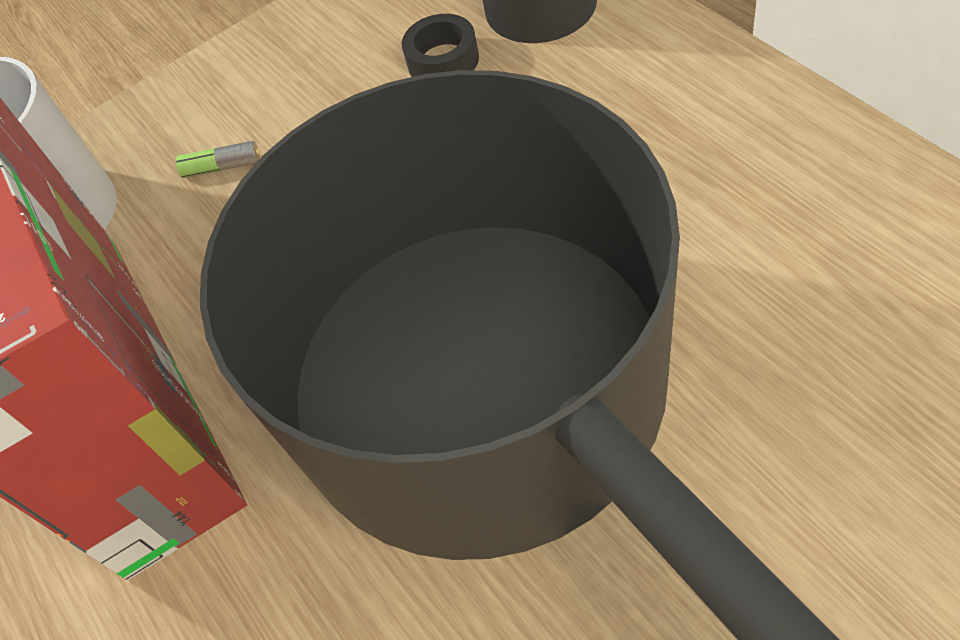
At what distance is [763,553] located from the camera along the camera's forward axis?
408 millimetres

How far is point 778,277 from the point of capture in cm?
48.3

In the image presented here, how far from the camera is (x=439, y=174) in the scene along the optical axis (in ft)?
1.608

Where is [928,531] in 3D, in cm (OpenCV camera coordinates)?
(19.4, 9.1, 40.2)

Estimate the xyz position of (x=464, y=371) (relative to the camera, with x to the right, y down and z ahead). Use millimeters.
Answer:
(-8, 26, 477)

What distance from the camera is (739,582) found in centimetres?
27.5

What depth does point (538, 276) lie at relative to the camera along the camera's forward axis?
502mm

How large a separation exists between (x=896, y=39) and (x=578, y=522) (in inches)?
30.01

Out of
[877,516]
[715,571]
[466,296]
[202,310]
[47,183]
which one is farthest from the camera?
[466,296]

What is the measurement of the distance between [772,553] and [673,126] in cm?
26.1

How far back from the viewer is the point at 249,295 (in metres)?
0.435

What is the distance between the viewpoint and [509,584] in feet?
1.371

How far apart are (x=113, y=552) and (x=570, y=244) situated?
27.6 centimetres

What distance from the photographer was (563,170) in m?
0.465

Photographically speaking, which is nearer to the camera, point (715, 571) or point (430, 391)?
point (715, 571)

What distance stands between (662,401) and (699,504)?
0.132m

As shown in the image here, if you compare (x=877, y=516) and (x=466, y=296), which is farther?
(x=466, y=296)

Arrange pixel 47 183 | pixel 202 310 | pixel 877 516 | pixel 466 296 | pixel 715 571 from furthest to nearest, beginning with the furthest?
pixel 466 296, pixel 47 183, pixel 877 516, pixel 202 310, pixel 715 571

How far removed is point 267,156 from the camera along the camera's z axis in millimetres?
426

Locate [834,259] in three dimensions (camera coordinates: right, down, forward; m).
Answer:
(0.184, -0.031, 0.484)

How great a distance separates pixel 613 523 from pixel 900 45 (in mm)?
752

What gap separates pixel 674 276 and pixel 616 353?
0.118 metres
